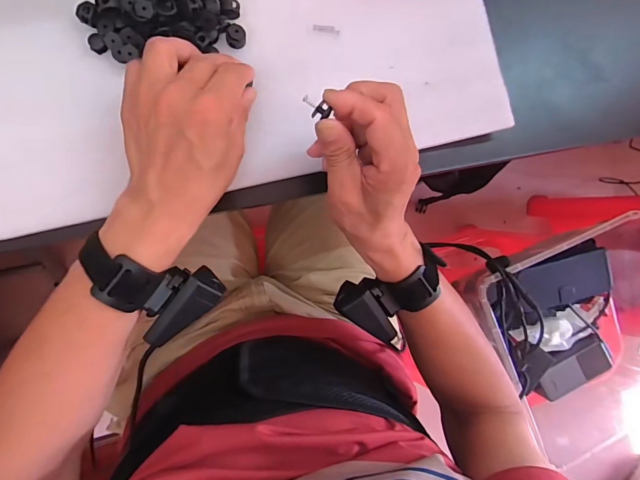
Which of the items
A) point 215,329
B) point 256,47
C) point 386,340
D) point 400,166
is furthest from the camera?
point 215,329

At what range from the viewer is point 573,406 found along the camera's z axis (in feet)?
2.140

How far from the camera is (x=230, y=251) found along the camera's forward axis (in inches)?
20.64

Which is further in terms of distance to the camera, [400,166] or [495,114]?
[495,114]

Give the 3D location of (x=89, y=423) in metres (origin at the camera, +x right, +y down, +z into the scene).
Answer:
(-0.177, 0.141, 0.287)

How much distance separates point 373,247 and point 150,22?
25.4cm

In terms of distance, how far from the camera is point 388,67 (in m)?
0.348

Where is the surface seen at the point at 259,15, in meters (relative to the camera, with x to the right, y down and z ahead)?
(-0.054, -0.199, 0.332)

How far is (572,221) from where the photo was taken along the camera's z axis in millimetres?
1080

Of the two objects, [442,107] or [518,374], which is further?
[518,374]

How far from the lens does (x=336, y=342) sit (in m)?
0.452

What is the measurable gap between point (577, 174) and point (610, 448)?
103.9 centimetres

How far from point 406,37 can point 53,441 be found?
436 millimetres

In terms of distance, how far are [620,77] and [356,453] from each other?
439 mm

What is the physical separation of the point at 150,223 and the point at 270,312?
23.3cm

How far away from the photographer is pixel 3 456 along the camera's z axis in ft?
0.817

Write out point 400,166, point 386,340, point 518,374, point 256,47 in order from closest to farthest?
point 400,166
point 256,47
point 386,340
point 518,374

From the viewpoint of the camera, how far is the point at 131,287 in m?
0.265

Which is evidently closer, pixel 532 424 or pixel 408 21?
pixel 408 21

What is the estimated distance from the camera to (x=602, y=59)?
1.256ft

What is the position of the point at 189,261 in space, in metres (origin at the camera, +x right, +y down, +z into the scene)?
(-0.177, 0.029, 0.509)

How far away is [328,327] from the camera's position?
1.495ft

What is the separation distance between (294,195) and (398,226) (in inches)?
4.44
